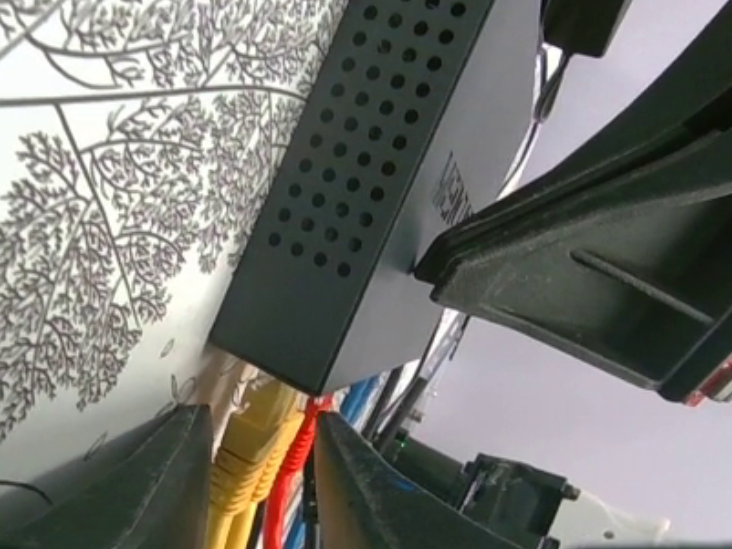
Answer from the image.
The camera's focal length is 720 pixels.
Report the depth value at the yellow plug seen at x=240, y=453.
about 15 cm
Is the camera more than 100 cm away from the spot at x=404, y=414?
no
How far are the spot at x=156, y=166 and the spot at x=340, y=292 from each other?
about 5 cm
